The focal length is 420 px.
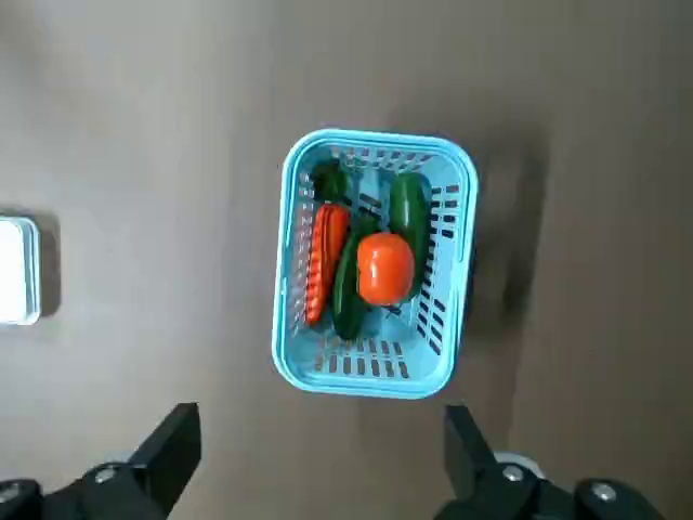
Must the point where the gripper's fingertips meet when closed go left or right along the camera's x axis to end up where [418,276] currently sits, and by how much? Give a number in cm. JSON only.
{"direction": "right", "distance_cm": 10.2}

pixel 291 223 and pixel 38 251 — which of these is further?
pixel 38 251

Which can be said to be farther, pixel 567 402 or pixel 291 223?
pixel 567 402

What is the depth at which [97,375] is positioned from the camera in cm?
60.5

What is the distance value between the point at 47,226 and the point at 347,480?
0.564m

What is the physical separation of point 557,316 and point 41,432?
0.774 metres

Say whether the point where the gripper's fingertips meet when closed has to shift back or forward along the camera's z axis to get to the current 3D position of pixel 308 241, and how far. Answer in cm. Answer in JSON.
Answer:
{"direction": "forward", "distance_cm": 38.8}

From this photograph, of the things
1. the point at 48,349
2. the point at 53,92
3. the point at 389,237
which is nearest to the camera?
the point at 389,237

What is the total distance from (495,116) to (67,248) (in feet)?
2.020

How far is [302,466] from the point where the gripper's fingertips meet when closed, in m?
0.537

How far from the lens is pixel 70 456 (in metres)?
0.621

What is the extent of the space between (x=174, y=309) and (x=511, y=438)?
1.737 feet

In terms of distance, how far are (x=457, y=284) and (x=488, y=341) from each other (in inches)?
7.89

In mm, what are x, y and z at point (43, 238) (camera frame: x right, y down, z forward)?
(-422, -32, 577)

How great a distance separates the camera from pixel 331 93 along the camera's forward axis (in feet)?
1.825

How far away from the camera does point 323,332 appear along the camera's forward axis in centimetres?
58.2

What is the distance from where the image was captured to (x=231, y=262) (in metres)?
0.586

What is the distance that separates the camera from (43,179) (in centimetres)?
56.7

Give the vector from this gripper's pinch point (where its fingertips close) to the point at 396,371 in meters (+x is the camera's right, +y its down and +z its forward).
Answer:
(0.066, 0.073, 0.335)

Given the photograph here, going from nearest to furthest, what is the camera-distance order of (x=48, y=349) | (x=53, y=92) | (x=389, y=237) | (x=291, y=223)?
(x=291, y=223) → (x=389, y=237) → (x=53, y=92) → (x=48, y=349)

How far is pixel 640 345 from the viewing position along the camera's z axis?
1.989 ft

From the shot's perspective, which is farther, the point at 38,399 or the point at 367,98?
the point at 38,399

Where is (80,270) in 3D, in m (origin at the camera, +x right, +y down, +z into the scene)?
(-0.375, 0.012, 0.584)

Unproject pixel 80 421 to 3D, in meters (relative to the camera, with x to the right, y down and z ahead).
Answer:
(-0.395, 0.237, 0.614)

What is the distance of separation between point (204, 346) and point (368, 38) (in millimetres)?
479

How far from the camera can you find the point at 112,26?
543 mm

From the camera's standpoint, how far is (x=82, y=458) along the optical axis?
24.46 inches
